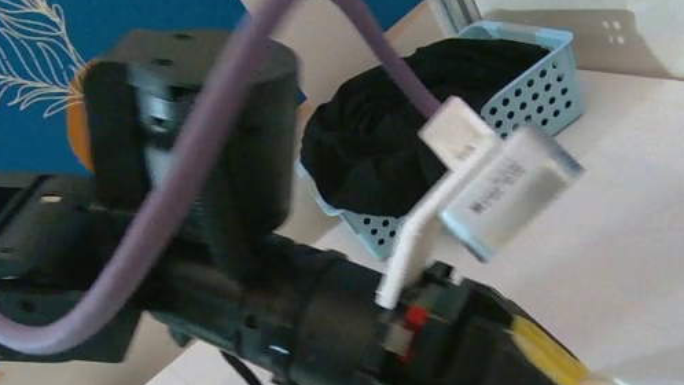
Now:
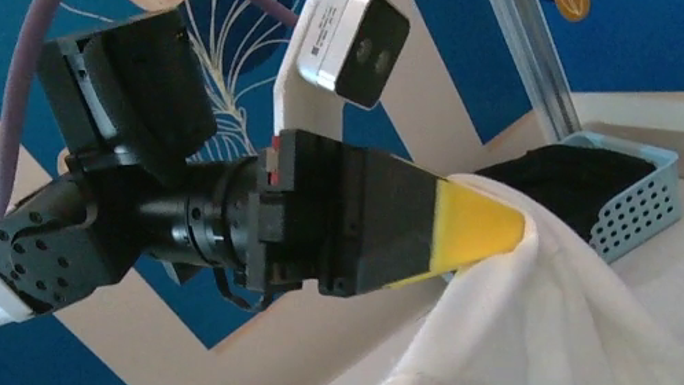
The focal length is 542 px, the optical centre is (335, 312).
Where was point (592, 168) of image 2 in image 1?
[485, 62]
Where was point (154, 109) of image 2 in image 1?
moved
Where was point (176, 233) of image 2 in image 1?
moved
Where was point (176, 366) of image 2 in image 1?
hidden
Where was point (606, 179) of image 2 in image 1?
[499, 73]
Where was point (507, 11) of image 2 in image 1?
out of view
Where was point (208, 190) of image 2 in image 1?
moved
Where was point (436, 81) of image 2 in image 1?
out of view
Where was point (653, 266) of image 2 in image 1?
hidden
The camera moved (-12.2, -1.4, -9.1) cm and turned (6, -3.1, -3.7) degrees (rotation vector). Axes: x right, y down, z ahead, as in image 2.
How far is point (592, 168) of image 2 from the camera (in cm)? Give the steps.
Match in image 1: (485, 62)
Lens distortion: small
With the camera's turn undone = (485, 62) rotated by (-6, 3.1, 3.7) degrees = (524, 135)
Shift in x = 524 - 592 = -68 px
Pixels from centre = 524 - 335 = 189 px
Depth = (focal length * move right - pixels from centre * move ahead) / shift = (542 * (-12.2) - 189 * (-9.1)) / (-68) = (-6612.4 - (-1719.9)) / (-68) = -4892.5 / (-68) = 71.9 cm
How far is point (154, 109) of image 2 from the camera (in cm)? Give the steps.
Match in image 1: it moved, so can't triangulate
Depth by eye ≈ 24.3 cm
